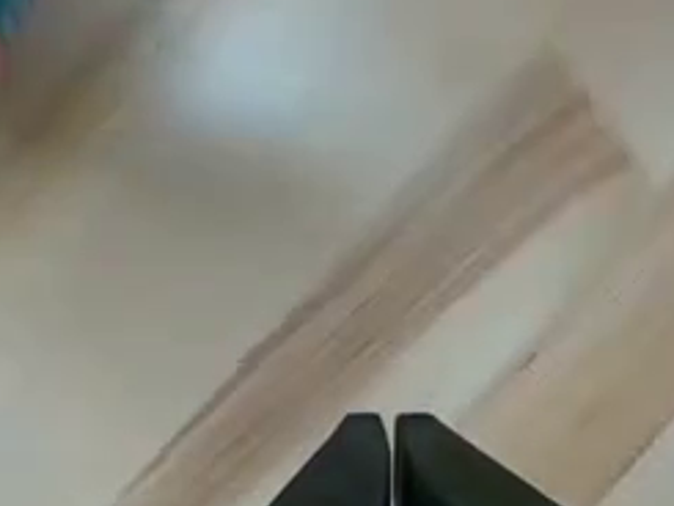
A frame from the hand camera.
(1) What distance separates the spot at 471,331 from the camera? Give it in inches. A rough figure will do. Tell me briefly.
Solution: Maybe 7 inches.
(2) I'm trying to figure out if the spot at 609,243 or the spot at 232,281 is closer to the camera. Which? Tell me briefly.
Solution: The nearer one is the spot at 232,281.
(3) Say the depth of the spot at 364,383. Give it in inches. A rough figure will do. Tell me briefly.
Solution: Close to 7 inches.
(4) Give me the depth of the spot at 105,394. Give it in inches. A rough figure will do. Tell me briefly.
Solution: The spot at 105,394 sits about 6 inches away.
(5) In this image, which is closer: the spot at 515,26 or the spot at 595,435? Tell me briefly.
Solution: The closer one is the spot at 515,26.
(6) Could you tell me how far apart the spot at 105,394 and the spot at 595,435 really are? Give it in inches. A rough figure will do. Tell me briefly.
Solution: Just about 4 inches.
